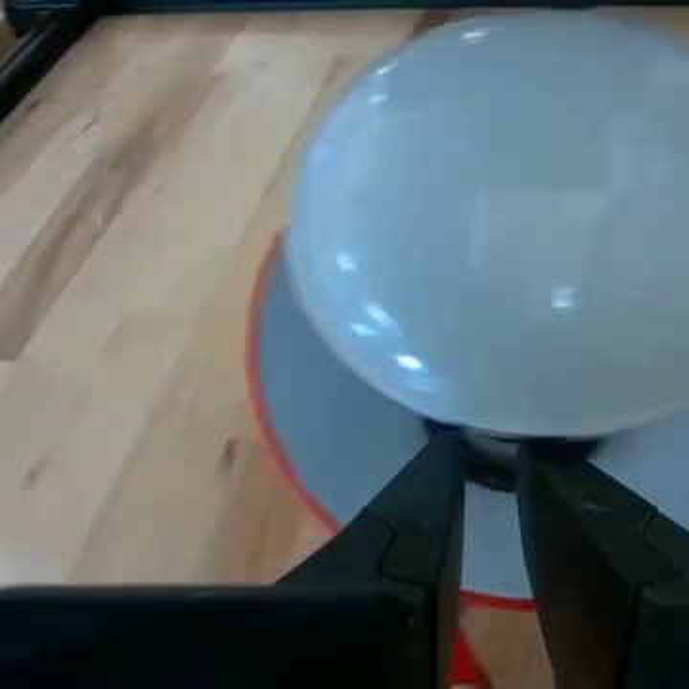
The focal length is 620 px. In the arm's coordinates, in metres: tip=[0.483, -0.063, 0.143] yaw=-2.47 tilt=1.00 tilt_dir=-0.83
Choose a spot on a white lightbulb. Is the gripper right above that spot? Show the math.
White lightbulb: pixel (554, 230)
Spot straight below the gripper: (491, 458)
Error right in the picture ≈ 0.013 m
Error up in the picture ≈ 0.023 m
Picture right, in the arm's axes = (cos(yaw), sin(yaw)) = (cos(-2.47), sin(-2.47)) = (-0.783, -0.622)
Picture up, in the arm's axes = (-sin(yaw), cos(yaw)) = (0.622, -0.783)
Move = error right · picture right + error up · picture up = 0.013 · (-0.783, -0.622) + 0.023 · (0.622, -0.783) = (0.004, -0.026) m
Goal = tip + move = (0.483, -0.063) + (0.004, -0.026) = (0.487, -0.089) m
Length of the move = √(0.004² + (-0.026)²) = 0.026 m
Lined up (within 0.02 m)? 0.026 ≥ 0.02, so no
